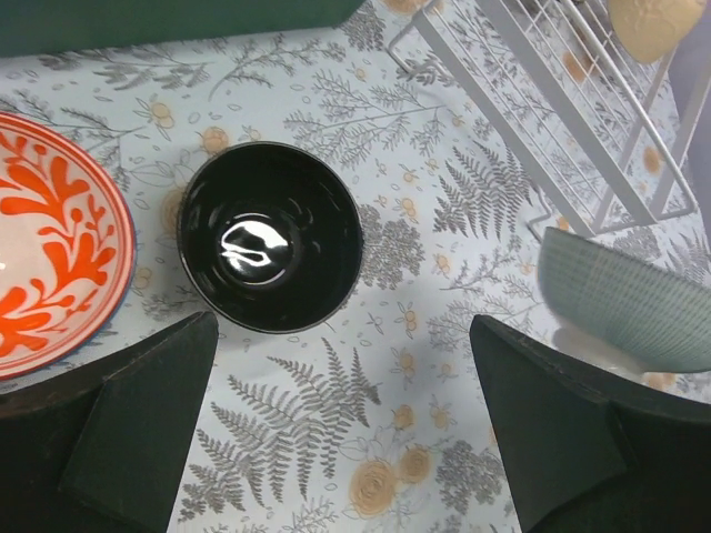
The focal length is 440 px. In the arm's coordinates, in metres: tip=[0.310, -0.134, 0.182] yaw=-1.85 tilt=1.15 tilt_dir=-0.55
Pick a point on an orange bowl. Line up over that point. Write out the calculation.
Orange bowl: at (68, 239)
Where the gripper would land: (249, 334)
Gap right in the picture ≈ -0.089 m
Gap up in the picture ≈ 0.047 m
Picture right, in the arm's axes = (cos(yaw), sin(yaw)) = (cos(-1.85), sin(-1.85)) = (-0.276, -0.961)
Picture up, in the arm's axes = (-sin(yaw), cos(yaw)) = (0.961, -0.276)
Move = gap right × picture right + gap up × picture up = -0.089 × (-0.276, -0.961) + 0.047 × (0.961, -0.276) = (0.070, 0.073) m
Target = tip + move = (0.310, -0.134) + (0.070, 0.073) = (0.380, -0.061) m
Length of the move = √(0.070² + 0.073²) = 0.101 m
Lined up to begin with (within 0.02 m)? 0.101 ≥ 0.02, so no
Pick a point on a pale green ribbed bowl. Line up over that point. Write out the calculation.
Pale green ribbed bowl: at (648, 311)
Where the gripper would land: (249, 334)
Gap right in the picture ≈ 0.138 m
Gap up in the picture ≈ 0.008 m
Picture right, in the arm's axes = (cos(yaw), sin(yaw)) = (cos(-1.85), sin(-1.85)) = (-0.276, -0.961)
Picture up, in the arm's axes = (-sin(yaw), cos(yaw)) = (0.961, -0.276)
Move = gap right × picture right + gap up × picture up = 0.138 × (-0.276, -0.961) + 0.008 × (0.961, -0.276) = (-0.030, -0.135) m
Target = tip + move = (0.310, -0.134) + (-0.030, -0.135) = (0.280, -0.269) m
Length of the move = √((-0.030)² + (-0.135)²) = 0.138 m
Lined up to begin with (within 0.02 m)? 0.138 ≥ 0.02, so no
